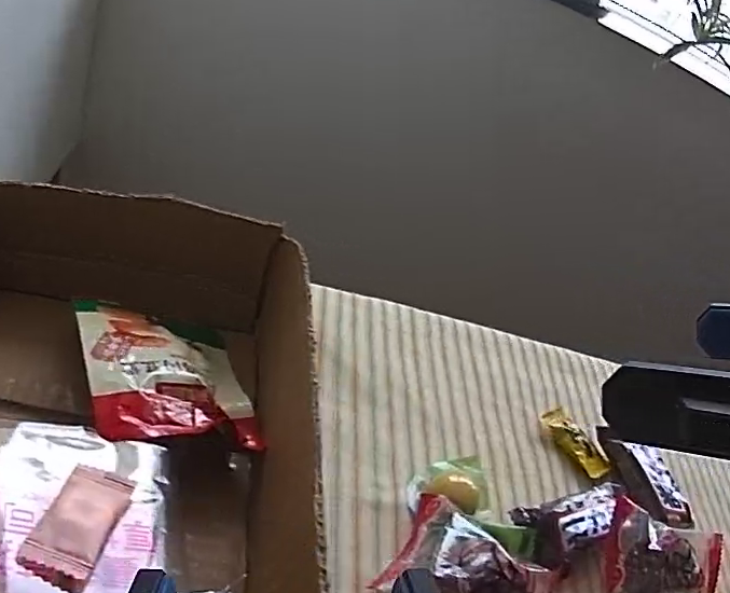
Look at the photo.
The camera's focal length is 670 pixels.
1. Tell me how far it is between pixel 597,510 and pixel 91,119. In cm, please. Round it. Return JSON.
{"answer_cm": 69}
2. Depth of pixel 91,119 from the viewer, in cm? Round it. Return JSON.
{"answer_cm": 73}
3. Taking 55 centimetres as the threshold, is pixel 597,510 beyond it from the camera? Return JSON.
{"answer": false}
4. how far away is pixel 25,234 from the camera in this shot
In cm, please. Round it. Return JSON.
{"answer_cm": 29}
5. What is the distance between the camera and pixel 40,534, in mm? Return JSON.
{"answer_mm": 164}
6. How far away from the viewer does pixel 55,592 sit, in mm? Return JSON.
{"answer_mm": 153}
